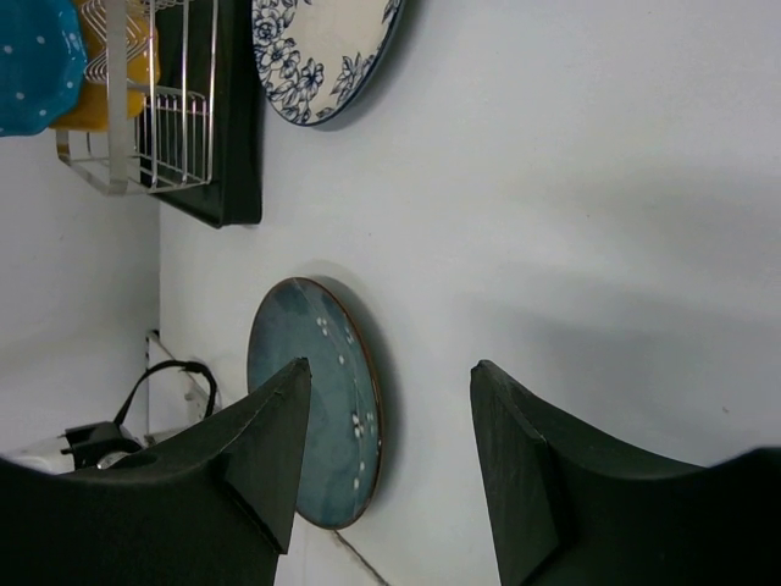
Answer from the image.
- Say the blue-floral plate located at 319,48 slides left. Does it end up farther from the gripper?
A. No B. Yes
- B
- Tell me: right or left, which direction moves the gripper toward the dotted blue plate located at 302,320?
A. left B. right
- A
- Does 0.2 m of forward motion overshoot the blue-floral plate located at 319,48, in terms of where the gripper's fingertips end up?
A. No B. Yes
- A
- Which way does the dotted blue plate located at 302,320 have to go in the picture to reach the blue-floral plate located at 319,48? Up or down?
A. down B. up
- B
